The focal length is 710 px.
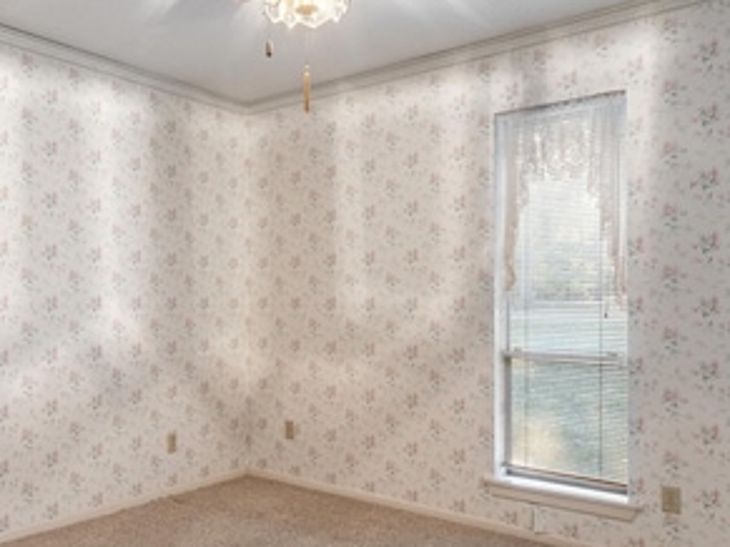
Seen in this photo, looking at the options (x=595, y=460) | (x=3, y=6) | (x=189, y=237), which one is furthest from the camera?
(x=189, y=237)

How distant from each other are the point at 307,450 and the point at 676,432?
2054 millimetres

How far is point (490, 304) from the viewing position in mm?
3744

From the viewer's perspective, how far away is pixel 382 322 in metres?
4.09

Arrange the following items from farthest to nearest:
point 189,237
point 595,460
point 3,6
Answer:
point 189,237 > point 595,460 > point 3,6

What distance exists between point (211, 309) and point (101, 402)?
958 millimetres

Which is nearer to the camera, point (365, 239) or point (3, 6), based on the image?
point (3, 6)

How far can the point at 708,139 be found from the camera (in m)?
3.24

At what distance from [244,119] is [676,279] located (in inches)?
107

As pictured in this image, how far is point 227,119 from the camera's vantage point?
452 centimetres

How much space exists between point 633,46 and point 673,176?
0.62 meters

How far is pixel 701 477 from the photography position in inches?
126

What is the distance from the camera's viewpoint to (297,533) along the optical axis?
3502 millimetres

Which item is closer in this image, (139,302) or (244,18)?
(244,18)

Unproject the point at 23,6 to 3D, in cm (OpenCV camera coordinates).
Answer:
(-153, -119, 300)

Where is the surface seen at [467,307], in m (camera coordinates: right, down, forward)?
(0.50, 0.18, 3.80)

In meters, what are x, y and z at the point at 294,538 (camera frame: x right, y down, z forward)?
(-0.36, 1.31, 3.43)

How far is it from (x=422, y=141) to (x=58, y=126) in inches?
76.1

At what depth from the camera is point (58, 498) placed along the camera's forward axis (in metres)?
3.41

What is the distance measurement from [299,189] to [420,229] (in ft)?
2.92

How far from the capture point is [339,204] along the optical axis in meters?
4.26

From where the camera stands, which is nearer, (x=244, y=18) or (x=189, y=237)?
(x=244, y=18)

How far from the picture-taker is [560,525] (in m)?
3.53
